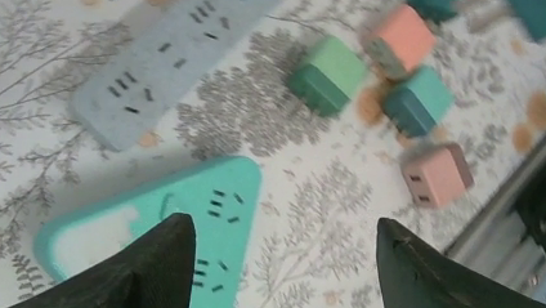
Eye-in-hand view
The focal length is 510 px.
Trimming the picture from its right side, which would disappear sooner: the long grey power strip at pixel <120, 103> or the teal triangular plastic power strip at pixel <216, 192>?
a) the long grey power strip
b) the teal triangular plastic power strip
b
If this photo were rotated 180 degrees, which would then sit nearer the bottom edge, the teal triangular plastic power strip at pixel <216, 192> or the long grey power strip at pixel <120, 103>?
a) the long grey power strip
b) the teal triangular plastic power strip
a
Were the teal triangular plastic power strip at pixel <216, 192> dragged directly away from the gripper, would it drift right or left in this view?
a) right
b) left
b
